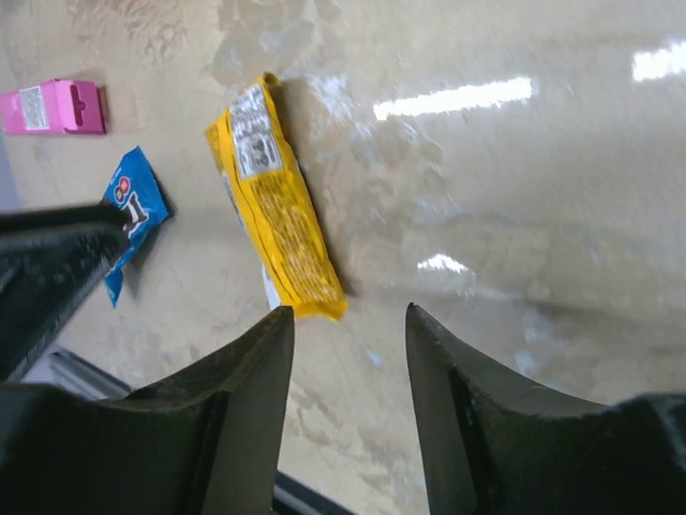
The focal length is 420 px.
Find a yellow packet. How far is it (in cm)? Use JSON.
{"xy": [255, 161], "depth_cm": 20.2}
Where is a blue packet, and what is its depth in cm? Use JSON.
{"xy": [134, 192], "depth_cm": 31.3}
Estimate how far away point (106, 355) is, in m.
0.47
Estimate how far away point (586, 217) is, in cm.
13.8
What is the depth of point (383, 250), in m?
0.19
